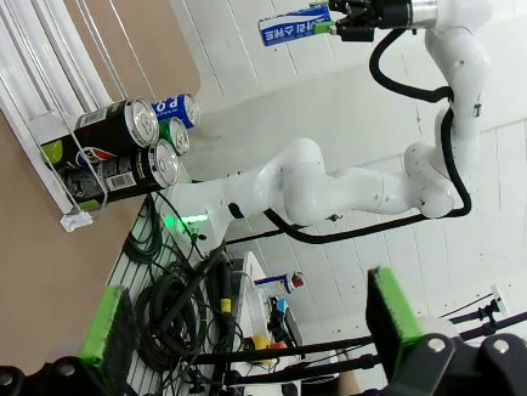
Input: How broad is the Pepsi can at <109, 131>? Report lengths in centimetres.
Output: My estimate is 5.3cm.
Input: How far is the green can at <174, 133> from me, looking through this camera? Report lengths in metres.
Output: 0.542m from the camera.
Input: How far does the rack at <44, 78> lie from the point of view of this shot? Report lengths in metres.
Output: 0.505m, roughly.
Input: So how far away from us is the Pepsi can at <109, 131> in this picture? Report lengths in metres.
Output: The camera is 0.439m from the Pepsi can at <109, 131>.
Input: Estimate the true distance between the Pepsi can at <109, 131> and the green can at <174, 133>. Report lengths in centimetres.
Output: Around 11.3cm.
